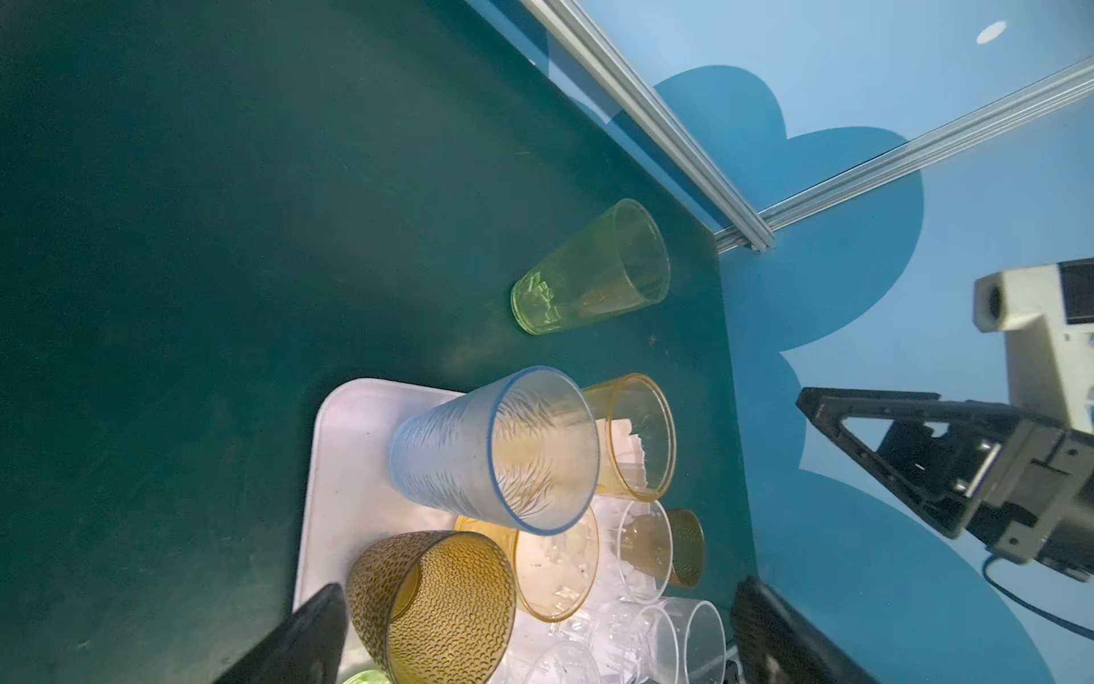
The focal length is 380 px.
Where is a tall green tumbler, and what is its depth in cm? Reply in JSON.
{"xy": [601, 276], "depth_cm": 30.5}
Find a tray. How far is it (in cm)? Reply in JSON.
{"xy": [355, 509], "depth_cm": 25.9}
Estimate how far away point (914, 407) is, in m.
0.232
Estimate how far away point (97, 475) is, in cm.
18.5
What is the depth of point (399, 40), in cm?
35.2
